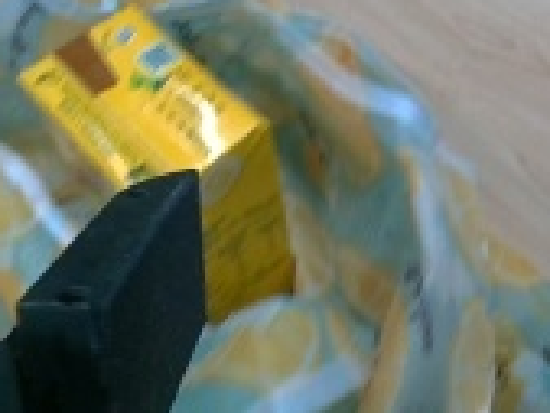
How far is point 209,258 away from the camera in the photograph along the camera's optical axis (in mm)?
217

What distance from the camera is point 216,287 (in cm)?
22.9

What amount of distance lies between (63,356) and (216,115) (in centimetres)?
12.2

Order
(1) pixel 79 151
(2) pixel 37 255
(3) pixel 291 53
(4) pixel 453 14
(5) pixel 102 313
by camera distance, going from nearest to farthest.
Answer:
(5) pixel 102 313 → (1) pixel 79 151 → (3) pixel 291 53 → (2) pixel 37 255 → (4) pixel 453 14

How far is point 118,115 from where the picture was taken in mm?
191

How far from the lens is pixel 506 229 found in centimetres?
28.1

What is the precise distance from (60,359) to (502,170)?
256 millimetres

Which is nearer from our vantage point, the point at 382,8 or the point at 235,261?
the point at 235,261

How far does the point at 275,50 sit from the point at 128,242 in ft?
0.52

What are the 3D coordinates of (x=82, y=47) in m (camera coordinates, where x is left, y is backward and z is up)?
(0.053, -0.206, 0.045)

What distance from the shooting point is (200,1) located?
0.24m

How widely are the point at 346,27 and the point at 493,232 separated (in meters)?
0.13

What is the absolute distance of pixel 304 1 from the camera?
361 millimetres

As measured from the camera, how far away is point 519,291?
0.824 ft

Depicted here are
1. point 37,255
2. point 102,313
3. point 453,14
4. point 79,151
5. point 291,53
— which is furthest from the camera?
point 453,14

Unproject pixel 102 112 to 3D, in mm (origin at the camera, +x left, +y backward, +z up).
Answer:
(45, -192, 25)

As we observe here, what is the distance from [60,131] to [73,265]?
0.12m

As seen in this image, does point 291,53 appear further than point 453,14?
No

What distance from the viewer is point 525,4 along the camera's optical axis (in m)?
0.35

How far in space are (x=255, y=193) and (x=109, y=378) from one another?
0.14 m

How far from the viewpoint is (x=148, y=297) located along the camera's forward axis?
0.08 metres

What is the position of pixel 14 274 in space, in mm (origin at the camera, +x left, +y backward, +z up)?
(87, -253, -23)

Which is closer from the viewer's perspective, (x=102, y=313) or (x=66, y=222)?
(x=102, y=313)
